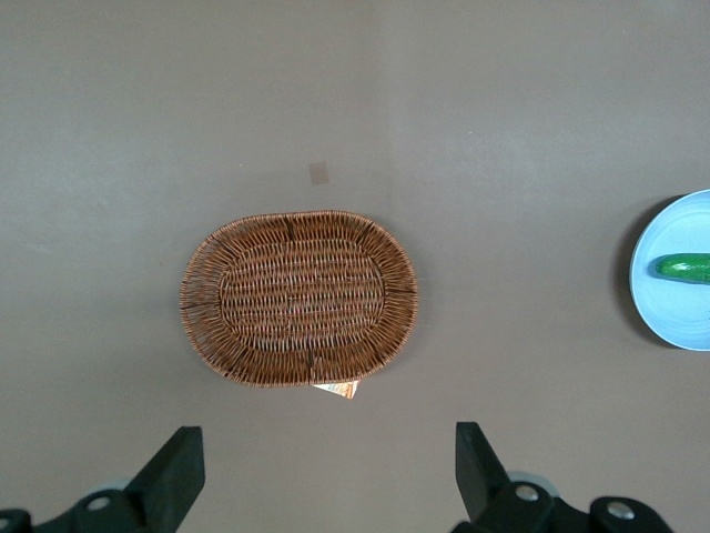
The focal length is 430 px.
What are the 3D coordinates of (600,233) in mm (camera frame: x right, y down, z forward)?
(330, -52, 582)

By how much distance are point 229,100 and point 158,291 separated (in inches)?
10.51

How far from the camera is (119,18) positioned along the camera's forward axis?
0.53m

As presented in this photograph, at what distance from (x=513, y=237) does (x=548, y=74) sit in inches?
8.35

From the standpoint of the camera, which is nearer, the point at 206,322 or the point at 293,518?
the point at 206,322

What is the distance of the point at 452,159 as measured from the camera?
56.3 centimetres

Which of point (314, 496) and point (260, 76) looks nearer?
point (260, 76)

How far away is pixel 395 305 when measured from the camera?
566 mm

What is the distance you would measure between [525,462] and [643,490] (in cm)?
18.8

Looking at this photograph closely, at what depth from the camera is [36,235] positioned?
56.1 cm

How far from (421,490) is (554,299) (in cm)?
33.2

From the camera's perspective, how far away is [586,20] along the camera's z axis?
0.55 m

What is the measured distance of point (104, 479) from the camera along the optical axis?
637 millimetres

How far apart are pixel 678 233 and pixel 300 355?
0.54 m

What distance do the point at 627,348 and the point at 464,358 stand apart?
23.1 centimetres

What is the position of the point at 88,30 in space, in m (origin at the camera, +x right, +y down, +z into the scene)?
(-0.335, -0.300, 0.532)

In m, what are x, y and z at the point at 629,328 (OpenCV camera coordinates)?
(0.380, 0.078, 0.598)

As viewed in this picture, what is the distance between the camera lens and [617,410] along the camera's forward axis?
0.61 m

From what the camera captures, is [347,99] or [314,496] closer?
[347,99]

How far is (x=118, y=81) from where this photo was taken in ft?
1.77

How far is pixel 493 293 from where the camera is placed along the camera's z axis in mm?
587
